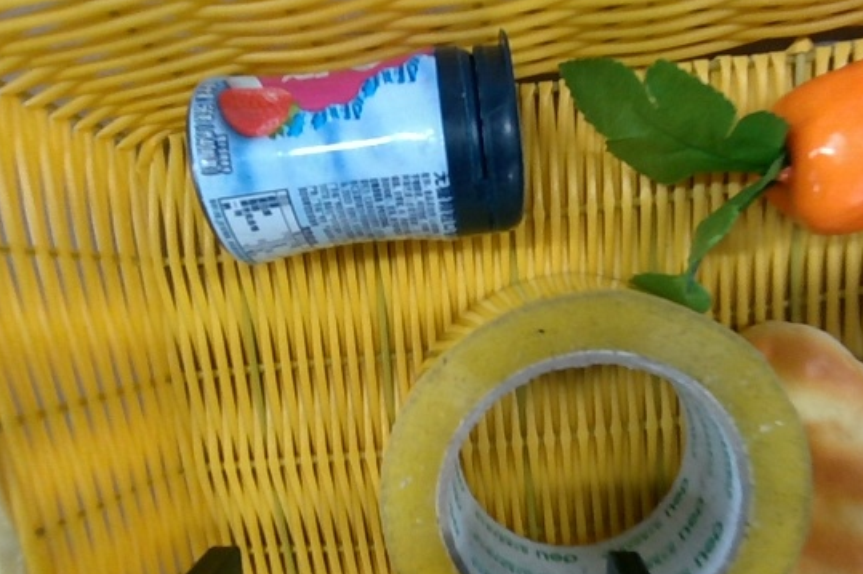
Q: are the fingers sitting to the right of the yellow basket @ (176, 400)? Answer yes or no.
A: yes
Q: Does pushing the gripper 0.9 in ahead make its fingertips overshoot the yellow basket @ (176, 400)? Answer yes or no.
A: no
